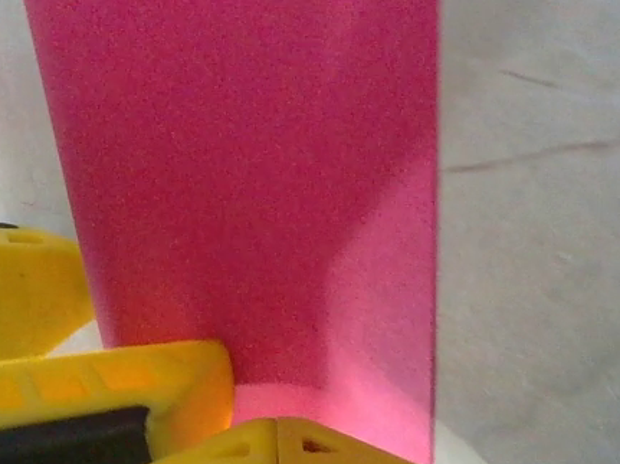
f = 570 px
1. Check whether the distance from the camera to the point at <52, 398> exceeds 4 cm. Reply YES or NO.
YES
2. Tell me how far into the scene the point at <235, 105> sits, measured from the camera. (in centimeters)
10.4
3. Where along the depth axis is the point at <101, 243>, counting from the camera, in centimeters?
13.1
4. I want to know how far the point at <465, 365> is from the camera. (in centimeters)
8.9
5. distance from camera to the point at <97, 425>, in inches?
3.3
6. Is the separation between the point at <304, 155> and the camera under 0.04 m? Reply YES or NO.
NO
